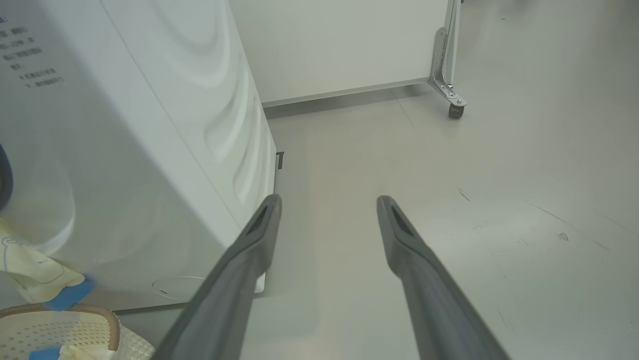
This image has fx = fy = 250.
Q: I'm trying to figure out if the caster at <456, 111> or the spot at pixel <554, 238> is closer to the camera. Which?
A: the spot at pixel <554, 238>
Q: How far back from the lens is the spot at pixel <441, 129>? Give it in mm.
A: 774 millimetres
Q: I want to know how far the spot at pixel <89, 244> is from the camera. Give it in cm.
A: 29.2 centimetres
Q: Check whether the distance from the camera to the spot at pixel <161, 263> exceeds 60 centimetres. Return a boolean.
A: false
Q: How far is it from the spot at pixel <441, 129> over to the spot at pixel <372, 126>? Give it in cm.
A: 22.3 centimetres
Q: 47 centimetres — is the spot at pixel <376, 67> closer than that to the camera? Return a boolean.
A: false
